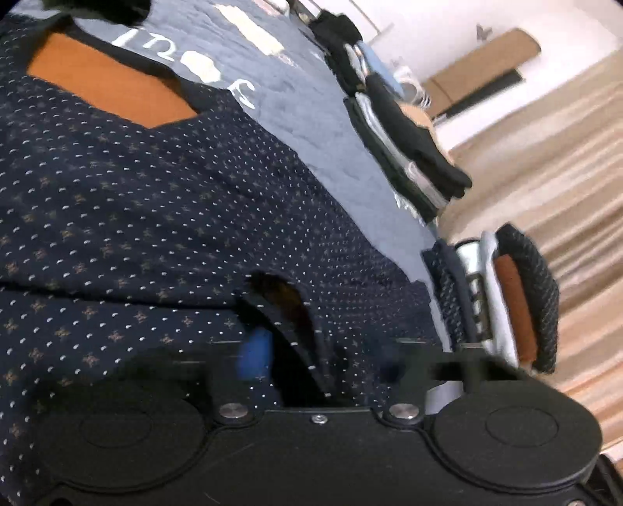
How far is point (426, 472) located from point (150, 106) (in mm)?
254

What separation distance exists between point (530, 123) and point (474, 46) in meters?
0.831

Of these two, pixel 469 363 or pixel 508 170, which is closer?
pixel 469 363

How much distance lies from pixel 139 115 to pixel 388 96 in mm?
657

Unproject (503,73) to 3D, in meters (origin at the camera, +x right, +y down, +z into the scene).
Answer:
(1.188, -1.183, 1.321)

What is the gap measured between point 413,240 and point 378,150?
22.7 cm

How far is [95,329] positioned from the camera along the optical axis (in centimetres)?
8.9

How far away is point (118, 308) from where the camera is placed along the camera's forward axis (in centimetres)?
10.1

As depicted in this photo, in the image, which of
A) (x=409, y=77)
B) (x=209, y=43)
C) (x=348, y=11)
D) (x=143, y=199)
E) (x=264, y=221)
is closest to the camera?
(x=143, y=199)

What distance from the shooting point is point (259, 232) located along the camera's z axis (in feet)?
0.640

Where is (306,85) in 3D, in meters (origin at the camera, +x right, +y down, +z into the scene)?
(-0.028, -0.366, 0.549)

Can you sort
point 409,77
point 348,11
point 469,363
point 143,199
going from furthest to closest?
point 409,77 > point 348,11 > point 143,199 > point 469,363

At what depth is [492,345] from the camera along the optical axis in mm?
418

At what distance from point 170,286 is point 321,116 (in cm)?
46.0

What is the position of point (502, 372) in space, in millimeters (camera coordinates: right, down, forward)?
(59, 38, 75)

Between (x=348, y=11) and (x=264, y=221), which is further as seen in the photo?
(x=348, y=11)

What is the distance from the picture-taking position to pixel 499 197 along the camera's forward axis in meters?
1.260

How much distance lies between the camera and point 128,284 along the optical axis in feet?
0.336

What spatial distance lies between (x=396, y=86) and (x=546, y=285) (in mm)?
862

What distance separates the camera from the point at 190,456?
4.2 cm

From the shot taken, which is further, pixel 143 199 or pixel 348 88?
pixel 348 88

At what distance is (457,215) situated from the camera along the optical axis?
1411 mm

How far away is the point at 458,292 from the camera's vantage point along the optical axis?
0.483 metres
